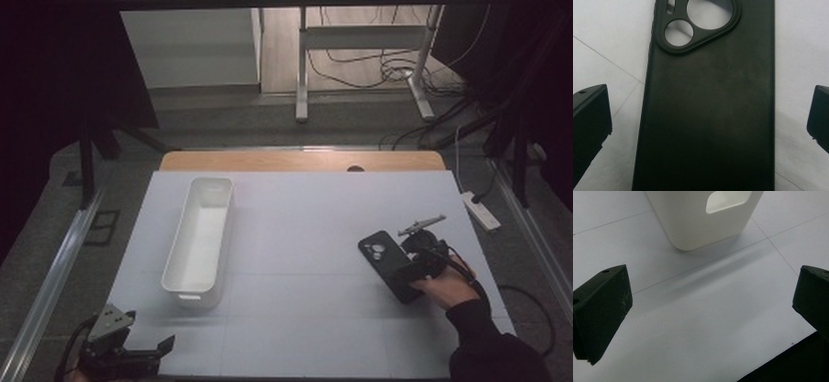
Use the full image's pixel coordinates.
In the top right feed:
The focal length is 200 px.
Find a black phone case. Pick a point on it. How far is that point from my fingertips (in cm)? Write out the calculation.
Where the fingertips would meet: pixel (705, 92), depth ≈ 11.2 cm
Black phone case: pixel (712, 85), depth ≈ 11.8 cm
Ahead = object depth − fingertip depth = 11.8 − 11.2 = 0.6 cm
Right of the fingertips ≈ 0.4 cm
Down from the fingertips ≈ -0.4 cm
Total distance = √(ahead² + right² + down²) = √(0.6² + 0.4² + (-0.4)²) = 0.8 cm
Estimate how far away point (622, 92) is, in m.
0.129
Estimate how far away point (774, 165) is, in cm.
11.4
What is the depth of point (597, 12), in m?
0.140
